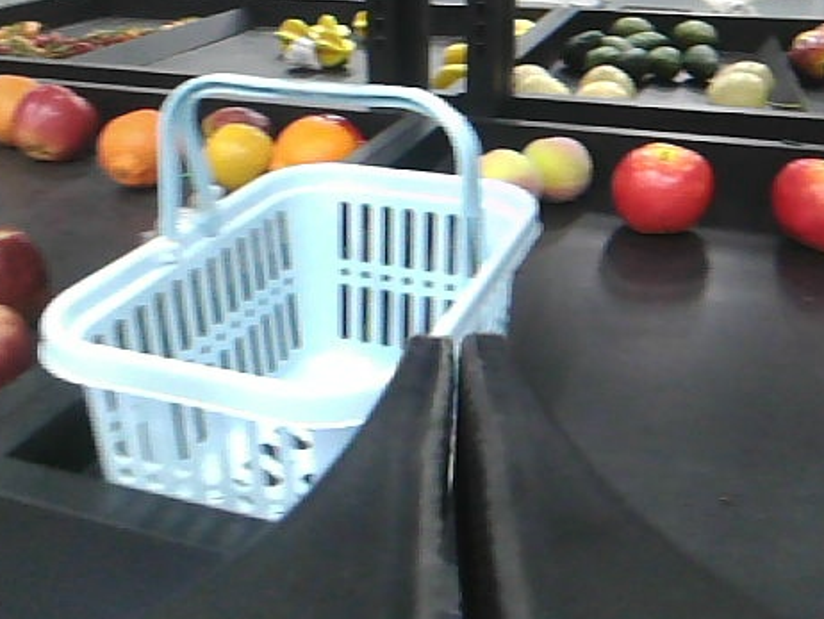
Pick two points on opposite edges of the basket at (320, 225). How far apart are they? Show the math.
Real span ≈ 23.3 cm
Endpoints: (89, 418), (457, 112)
Span in pixels = sqrt((457 - 89)^2 + (418 - 112)^2) = 479 px
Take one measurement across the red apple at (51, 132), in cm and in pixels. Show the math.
Real span ≈ 9.4 cm
Endpoints: (43, 159), (67, 88)
Span in pixels = sqrt((67 - 43)^2 + (159 - 88)^2) = 75 px
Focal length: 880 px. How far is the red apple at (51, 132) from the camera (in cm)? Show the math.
Depth = focal length * real span / span in pixels = 880 * 9.4 / 75 = 110.3 cm
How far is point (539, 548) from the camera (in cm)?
6.9
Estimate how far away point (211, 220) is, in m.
0.546
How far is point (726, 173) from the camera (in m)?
0.978
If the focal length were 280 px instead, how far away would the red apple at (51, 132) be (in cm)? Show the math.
Depth = focal length * real span / span in pixels = 280 * 9.4 / 75 = 35.1 cm
